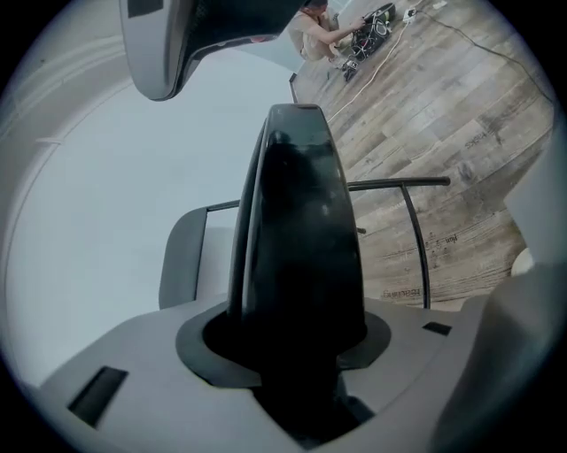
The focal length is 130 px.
Q: What is the range offset of the point at (213,257) behind the point at (198,254)?
A: The gap is 0.149 m.
Q: How far from the camera would you say the point at (170,292) is?
A: 0.309 m or so.
Q: The point at (182,296) or the point at (225,231), farther from camera?
A: The point at (225,231) is the farther one.
